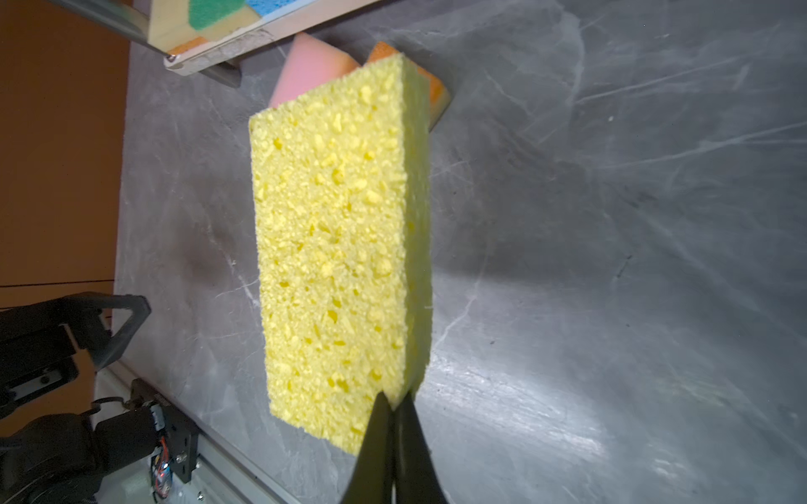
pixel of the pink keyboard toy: pink keyboard toy not found
